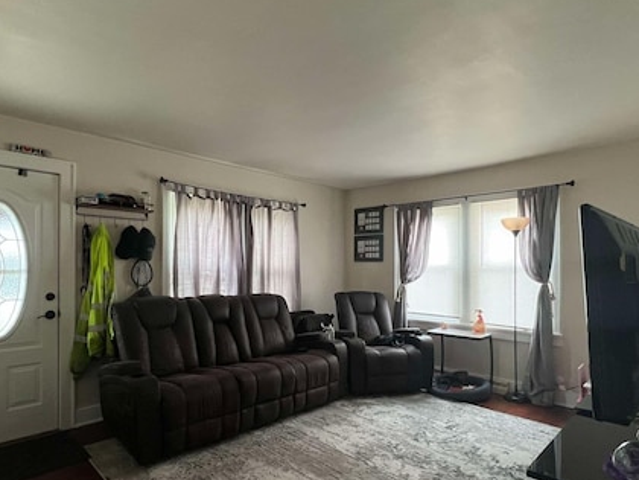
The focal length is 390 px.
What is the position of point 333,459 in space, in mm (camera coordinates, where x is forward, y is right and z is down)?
(2552, 89, 1477)

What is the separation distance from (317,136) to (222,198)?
4.35 ft

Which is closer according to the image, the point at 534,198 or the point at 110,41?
the point at 110,41

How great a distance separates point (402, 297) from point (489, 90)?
2955 millimetres

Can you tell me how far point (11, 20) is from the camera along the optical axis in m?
1.79

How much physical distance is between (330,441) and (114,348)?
1.93 metres

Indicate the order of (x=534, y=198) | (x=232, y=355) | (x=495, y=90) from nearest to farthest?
(x=495, y=90) → (x=232, y=355) → (x=534, y=198)

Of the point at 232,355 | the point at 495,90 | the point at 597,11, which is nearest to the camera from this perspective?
the point at 597,11

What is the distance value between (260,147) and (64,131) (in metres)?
1.66

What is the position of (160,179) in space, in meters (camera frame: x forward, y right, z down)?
(3.74, -1.55, -0.58)

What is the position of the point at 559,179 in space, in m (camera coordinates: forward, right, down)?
(4.10, 2.29, -0.56)

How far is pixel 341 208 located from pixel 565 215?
8.92ft

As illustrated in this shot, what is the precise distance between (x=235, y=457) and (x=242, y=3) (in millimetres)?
2627

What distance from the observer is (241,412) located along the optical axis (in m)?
2.88

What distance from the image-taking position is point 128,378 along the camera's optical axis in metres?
2.53

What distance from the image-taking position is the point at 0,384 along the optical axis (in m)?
2.68

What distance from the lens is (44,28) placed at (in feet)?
6.09

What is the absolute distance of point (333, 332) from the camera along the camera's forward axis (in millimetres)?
4194

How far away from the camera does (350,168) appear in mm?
4553

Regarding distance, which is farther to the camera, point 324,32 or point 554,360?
point 554,360

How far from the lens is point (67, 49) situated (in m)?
2.04

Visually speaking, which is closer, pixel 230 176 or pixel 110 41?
pixel 110 41

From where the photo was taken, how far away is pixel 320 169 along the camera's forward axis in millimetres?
4637
